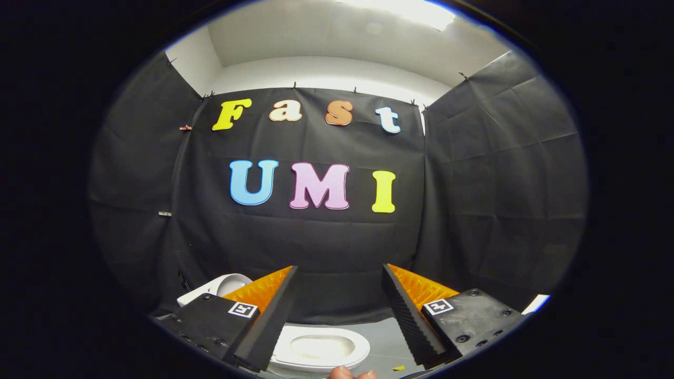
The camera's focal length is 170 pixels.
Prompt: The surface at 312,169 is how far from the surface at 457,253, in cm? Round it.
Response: About 104 centimetres

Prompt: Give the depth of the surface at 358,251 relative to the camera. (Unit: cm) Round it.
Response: About 100 centimetres

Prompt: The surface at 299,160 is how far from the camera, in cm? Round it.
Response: About 103 centimetres

